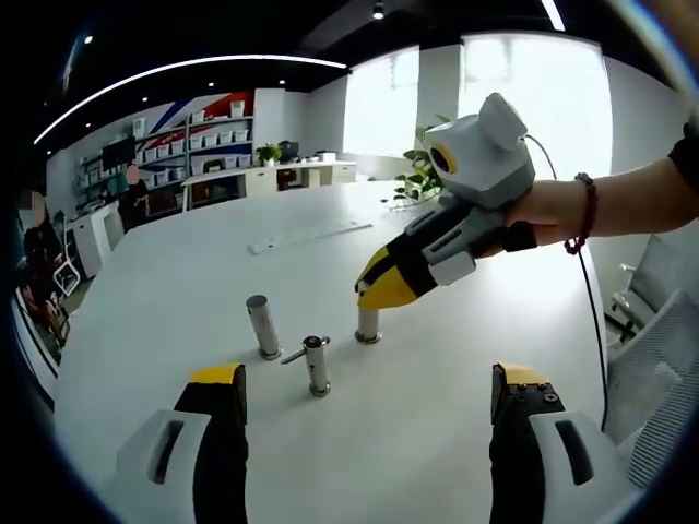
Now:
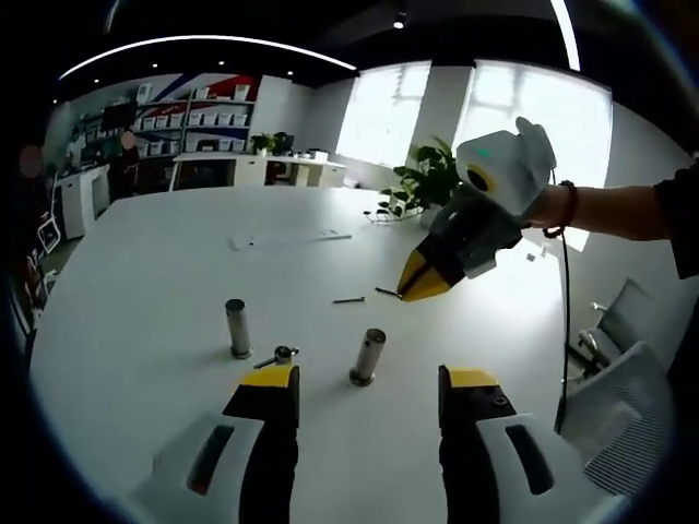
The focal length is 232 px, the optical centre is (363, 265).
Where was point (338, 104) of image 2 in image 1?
[335, 104]
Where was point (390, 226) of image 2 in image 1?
[409, 210]
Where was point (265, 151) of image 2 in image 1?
[273, 161]
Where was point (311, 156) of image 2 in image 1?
[319, 159]
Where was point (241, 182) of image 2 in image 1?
[253, 193]
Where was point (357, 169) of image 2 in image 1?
[368, 164]
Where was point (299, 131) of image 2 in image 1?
[302, 136]
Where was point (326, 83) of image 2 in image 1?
[319, 85]
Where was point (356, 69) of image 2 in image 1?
[347, 66]
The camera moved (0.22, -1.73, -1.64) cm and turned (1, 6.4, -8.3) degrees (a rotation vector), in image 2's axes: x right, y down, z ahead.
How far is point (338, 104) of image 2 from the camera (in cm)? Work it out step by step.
Match in image 1: (335, 104)
Lens distortion: too large to triangulate
Estimated depth ≈ 397.2 cm
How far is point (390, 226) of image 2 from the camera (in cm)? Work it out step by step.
Match in image 1: (409, 210)
Lens distortion: small
Without the rotation = (409, 210) rotated by (-1, -6.4, 8.3) degrees = (389, 220)
Shift in y = 220 - 226 = -6 px, too small to triangulate
Estimated depth ≈ 77.6 cm
